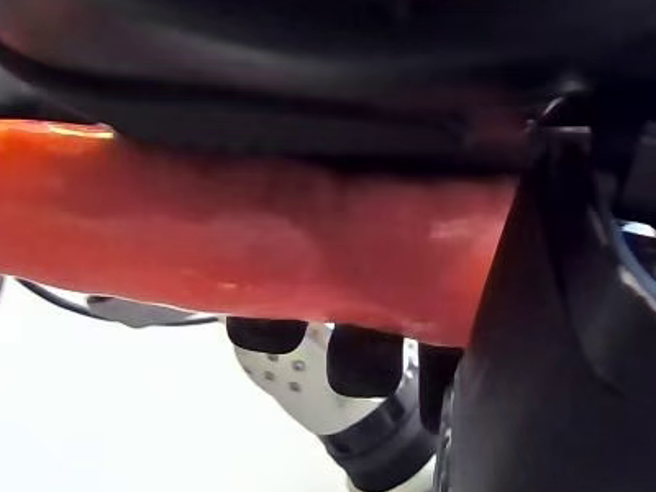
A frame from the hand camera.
Q1. Which is nearer to us in this shot, the spot at pixel 456,191 or the spot at pixel 501,289? Answer in JSON.
A1. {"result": "spot at pixel 501,289"}

Q2. How far away from the viewer does the spot at pixel 54,273 sit (cm)? Answer in JSON.
A2. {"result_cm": 11}

Q3. What distance is the spot at pixel 489,389 from the camera at (cm)? Answer in JSON.
A3. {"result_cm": 6}

Q4. Say the depth of the spot at pixel 174,276. [cm] Answer in JSON.
A4. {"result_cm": 10}

Q5. Estimate how far from the lens the spot at pixel 63,136 is. [cm] Answer in JSON.
A5. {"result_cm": 11}

